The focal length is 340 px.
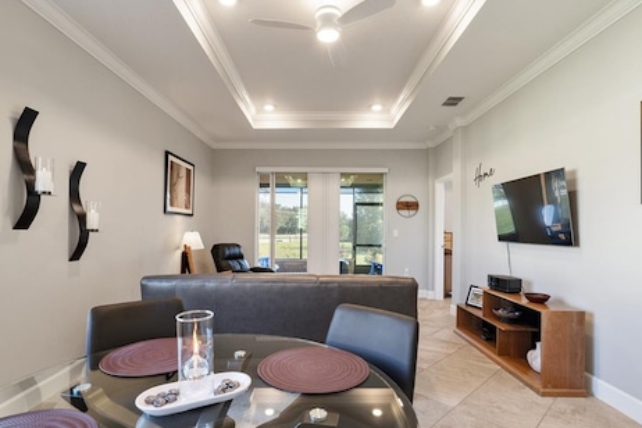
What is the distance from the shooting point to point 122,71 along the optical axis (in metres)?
3.29

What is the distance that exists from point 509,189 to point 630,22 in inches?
59.0

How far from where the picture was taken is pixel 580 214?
9.02 feet

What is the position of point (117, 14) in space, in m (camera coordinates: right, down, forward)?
(-1.51, -1.46, 2.52)

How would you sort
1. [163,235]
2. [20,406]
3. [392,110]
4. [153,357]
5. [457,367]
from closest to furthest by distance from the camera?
1. [20,406]
2. [153,357]
3. [457,367]
4. [163,235]
5. [392,110]

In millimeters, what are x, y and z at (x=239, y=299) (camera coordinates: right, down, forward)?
(-657, 694, 2645)

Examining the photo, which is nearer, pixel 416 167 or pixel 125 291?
pixel 125 291

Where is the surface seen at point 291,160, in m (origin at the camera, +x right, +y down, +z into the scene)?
(-0.57, -0.97, 6.29)

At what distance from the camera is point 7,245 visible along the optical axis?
2.07 metres

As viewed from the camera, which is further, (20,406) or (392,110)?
(392,110)

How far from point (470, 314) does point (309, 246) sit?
3.14 metres

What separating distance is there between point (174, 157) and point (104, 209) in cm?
160

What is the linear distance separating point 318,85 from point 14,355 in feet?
12.5

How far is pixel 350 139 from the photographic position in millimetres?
5962

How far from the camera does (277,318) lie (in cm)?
265

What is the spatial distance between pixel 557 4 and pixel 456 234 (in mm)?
2943

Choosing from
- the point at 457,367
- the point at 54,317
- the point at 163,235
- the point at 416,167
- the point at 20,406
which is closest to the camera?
the point at 20,406

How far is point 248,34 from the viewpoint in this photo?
3.04 m

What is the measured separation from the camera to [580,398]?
2.46 m

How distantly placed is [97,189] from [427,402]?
10.6ft

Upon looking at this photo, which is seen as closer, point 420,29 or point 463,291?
point 420,29

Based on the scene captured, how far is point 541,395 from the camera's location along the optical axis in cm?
246

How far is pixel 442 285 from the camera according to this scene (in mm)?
5829
